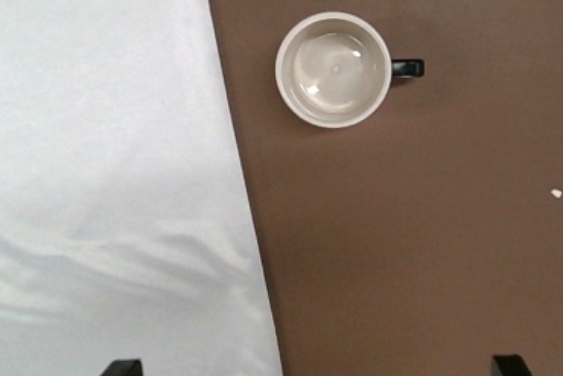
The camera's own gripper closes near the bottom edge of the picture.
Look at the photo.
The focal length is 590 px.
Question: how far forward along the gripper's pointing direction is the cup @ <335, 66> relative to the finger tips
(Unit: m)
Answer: I'd say 0.41 m.

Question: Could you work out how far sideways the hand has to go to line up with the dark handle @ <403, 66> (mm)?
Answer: 53 mm to the right, approximately.

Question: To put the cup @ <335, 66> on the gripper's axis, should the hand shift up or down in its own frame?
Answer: It's up.

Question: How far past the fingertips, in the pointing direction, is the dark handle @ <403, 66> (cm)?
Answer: Roughly 35 cm.

